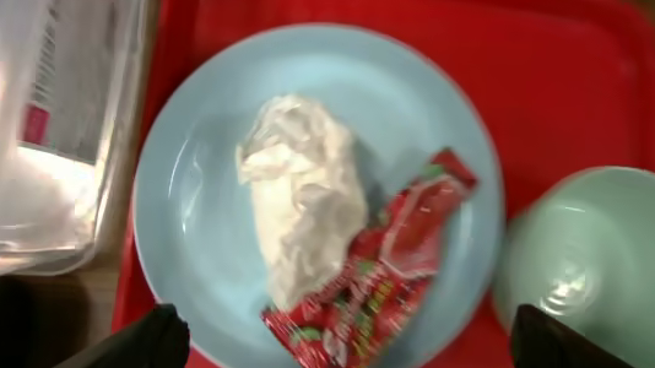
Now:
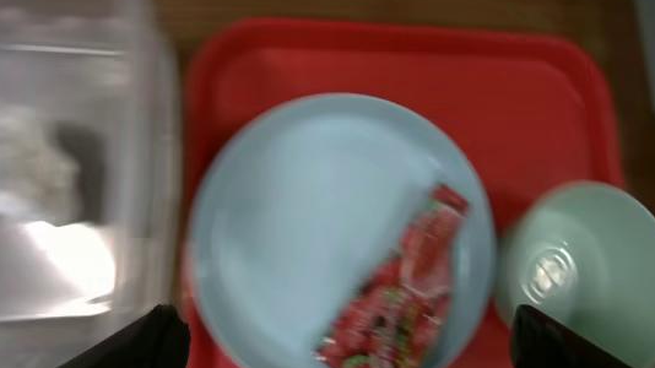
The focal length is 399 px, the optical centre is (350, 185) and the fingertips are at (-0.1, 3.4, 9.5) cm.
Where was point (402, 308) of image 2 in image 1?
[373, 285]
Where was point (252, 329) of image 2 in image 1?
[194, 280]
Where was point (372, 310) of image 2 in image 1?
[338, 281]
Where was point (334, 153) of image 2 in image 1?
[324, 96]
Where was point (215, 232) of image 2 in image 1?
[170, 168]
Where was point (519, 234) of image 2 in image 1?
[532, 223]
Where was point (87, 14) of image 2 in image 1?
out of view
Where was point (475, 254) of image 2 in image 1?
[475, 238]
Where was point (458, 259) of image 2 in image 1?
[453, 240]
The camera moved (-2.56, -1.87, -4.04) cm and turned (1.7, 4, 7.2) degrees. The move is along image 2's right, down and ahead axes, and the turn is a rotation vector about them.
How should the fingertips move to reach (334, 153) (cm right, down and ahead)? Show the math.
Match in image 1: (324, 96)
Lens distortion: small
With the camera's turn undone = (324, 96) rotated by (-1.7, -4, -7.2) degrees = (286, 113)
Disparity in x = 286 - 334 = -48 px
Pixels from centre = 286 - 350 = -64 px
Depth = (focal length × move right - pixels from centre × move ahead) / disparity = (399 × (-2.56) - (-64) × (-4.04)) / (-48) = (-1021.44 - 258.56) / (-48) = -1280 / (-48) = 26.7 cm
Right of the camera = (x - centre x) × depth / focal length = (334 - 350) × 26.7 / 399 = -1.1 cm
Down from the camera = (y - centre y) × depth / focal length = (153 - 185) × 26.7 / 399 = -2.1 cm
From the fingertips = (right, down, depth) - fingertips = (-1.1, -2.1, 26.7) - (-0.1, 3.4, 9.5) = (-1.0, -5.5, 17.2) cm
Between the fingers? no
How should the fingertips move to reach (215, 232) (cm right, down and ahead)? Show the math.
Match in image 1: (170, 168)
Lens distortion: small
With the camera's turn undone = (170, 168) rotated by (-1.7, -4, -7.2) degrees = (135, 205)
Disparity in x = 135 - 215 = -80 px
Pixels from centre = 135 - 350 = -215 px
Depth = (focal length × move right - pixels from centre × move ahead) / disparity = (399 × (-2.56) - (-215) × (-4.04)) / (-80) = (-1021.44 - 868.6) / (-80) = -1890.04 / (-80) = 23.6 cm
Right of the camera = (x - centre x) × depth / focal length = (215 - 350) × 23.6 / 399 = -8.0 cm
Down from the camera = (y - centre y) × depth / focal length = (232 - 185) × 23.6 / 399 = 2.8 cm
From the fingertips = (right, down, depth) - fingertips = (-8.0, 2.8, 23.6) - (-0.1, 3.4, 9.5) = (-7.9, -0.6, 14.1) cm
Between the fingers? no
